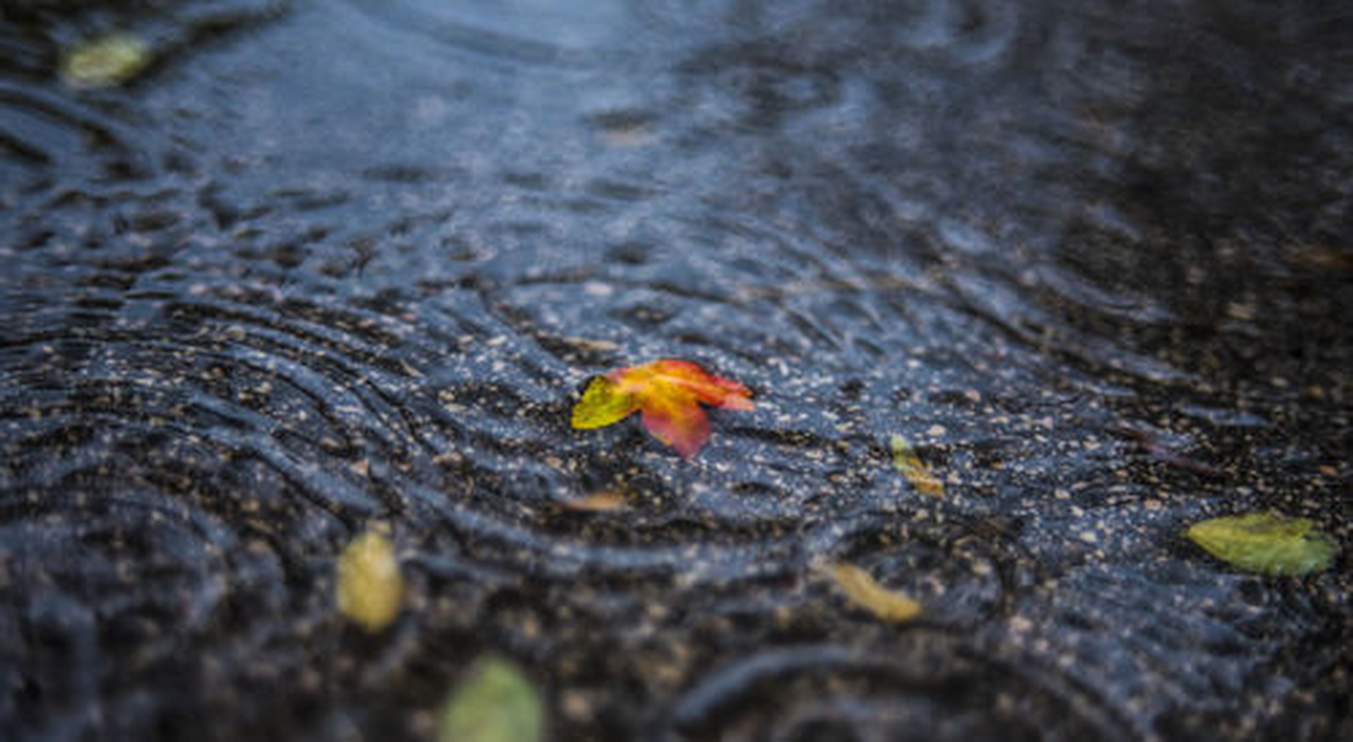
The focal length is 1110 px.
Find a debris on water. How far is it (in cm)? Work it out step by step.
Pixel: (661, 402)
Edge pixels: (580, 402), (750, 402)
Size in the image = 750 - 580 = 170 px
True size ≈ 7.0 cm
Distance from the camera = focal length * true size / size in the image = 1110 * 7.0 / 170 = 45.7 cm
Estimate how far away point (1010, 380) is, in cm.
48.9
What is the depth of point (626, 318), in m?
0.510
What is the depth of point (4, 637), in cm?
33.9
